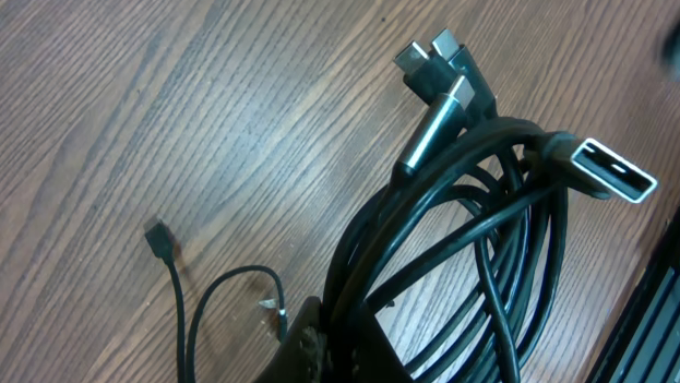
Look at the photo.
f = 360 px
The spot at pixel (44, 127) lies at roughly 0.263 m from the camera.
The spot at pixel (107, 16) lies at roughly 0.274 m from the camera.
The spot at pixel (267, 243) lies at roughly 0.286 m from the camera.
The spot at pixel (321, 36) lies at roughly 0.302 m from the camera.
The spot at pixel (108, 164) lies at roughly 0.269 m from the camera.
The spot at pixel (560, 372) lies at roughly 0.324 m from the camera.
